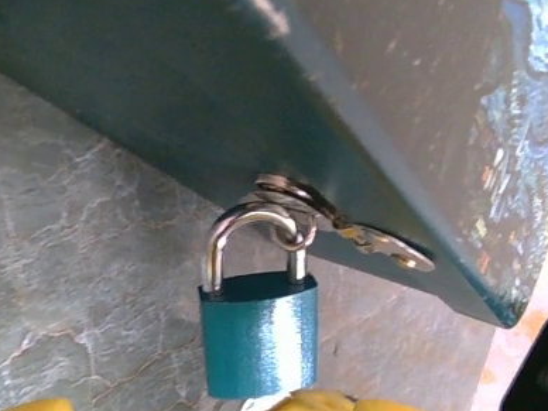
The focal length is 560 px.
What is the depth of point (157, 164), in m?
0.130
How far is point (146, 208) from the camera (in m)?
0.139
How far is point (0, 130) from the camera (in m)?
0.105
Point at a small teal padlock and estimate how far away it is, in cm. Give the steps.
Location: (260, 317)
Edges: (201, 300), (317, 300)
Apparent size = 317 - 201 = 116 px
Actual size ~ 2.4 cm
Depth = focal length * actual size / apparent size = 560 * 2.4 / 116 = 11.6 cm
